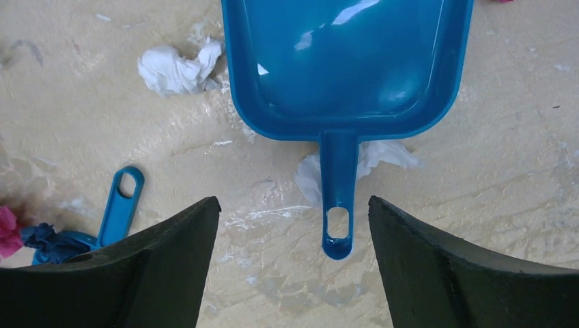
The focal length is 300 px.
Prompt: A vertical line sweeps across the photo from right to left. Which does it reach last, the pink wad near x=7, y=223 or the blue dustpan near x=346, y=65? Return JSON.
Response: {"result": "the pink wad"}

Prompt: A puck slides from the pink wad near x=7, y=223 horizontally toward the left border of the image. Will it go over the image's central vertical line? Return JSON.
Response: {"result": "no"}

